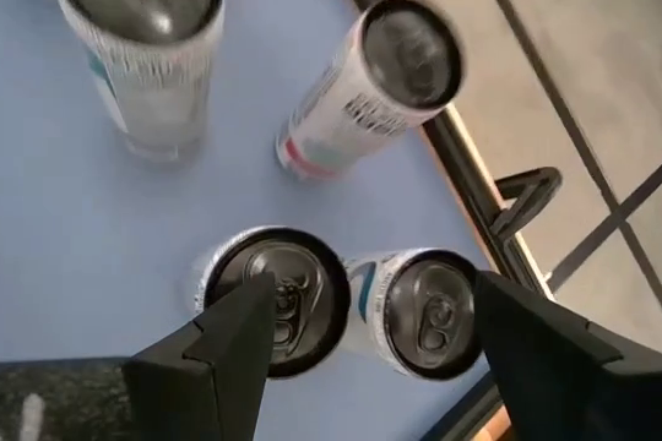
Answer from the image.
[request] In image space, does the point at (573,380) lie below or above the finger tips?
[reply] below
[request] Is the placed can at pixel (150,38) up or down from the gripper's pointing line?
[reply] up
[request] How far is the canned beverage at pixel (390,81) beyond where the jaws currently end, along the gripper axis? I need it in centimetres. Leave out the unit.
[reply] 8.9
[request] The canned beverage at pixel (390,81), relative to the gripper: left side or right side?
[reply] right
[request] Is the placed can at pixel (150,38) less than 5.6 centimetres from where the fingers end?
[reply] no
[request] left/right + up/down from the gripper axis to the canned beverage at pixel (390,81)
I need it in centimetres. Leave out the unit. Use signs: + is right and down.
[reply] [1.0, -5.2]
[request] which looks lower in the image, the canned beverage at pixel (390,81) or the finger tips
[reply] the finger tips
